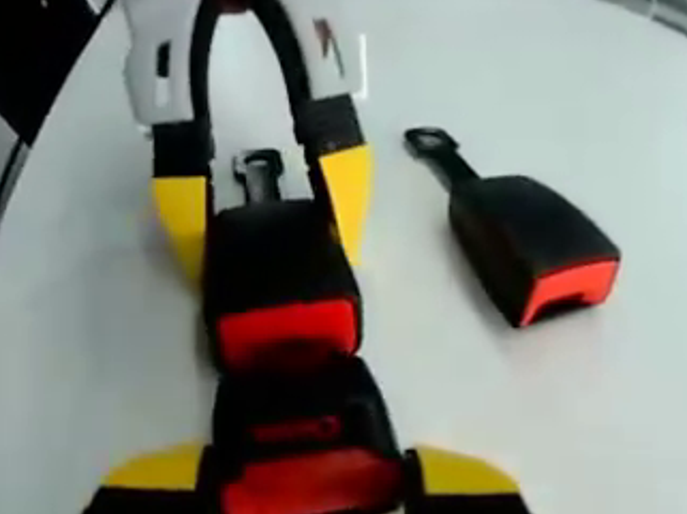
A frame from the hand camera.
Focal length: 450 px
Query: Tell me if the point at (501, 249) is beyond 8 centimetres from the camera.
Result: Yes
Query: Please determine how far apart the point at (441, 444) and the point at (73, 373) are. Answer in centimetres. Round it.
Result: I get 14 centimetres.
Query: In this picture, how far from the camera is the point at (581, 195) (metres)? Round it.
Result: The depth is 0.24 metres.
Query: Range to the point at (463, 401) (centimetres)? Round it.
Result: I'd estimate 15 centimetres.
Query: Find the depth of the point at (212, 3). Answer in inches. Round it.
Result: Its depth is about 6 inches.
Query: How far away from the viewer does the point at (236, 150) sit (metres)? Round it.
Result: 0.27 metres, roughly.
